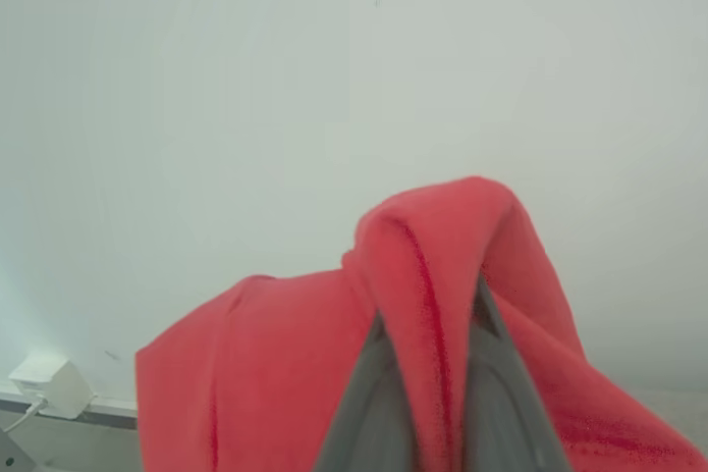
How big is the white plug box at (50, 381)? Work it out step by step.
Physical span ≈ 12.5 cm
Opposite edges: (29, 358), (79, 414)
Apparent span = sqrt((79 - 29)^2 + (414 - 358)^2) = 75 px
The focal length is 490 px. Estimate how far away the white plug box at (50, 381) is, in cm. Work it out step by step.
Distance from the camera = focal length * physical span / apparent span = 490 * 12.5 / 75 = 81.7 cm
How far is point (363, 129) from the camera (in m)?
0.45
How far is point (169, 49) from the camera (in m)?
0.46
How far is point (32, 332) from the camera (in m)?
0.77
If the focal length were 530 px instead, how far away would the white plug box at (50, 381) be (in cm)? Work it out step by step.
Distance from the camera = focal length * physical span / apparent span = 530 * 12.5 / 75 = 88.3 cm
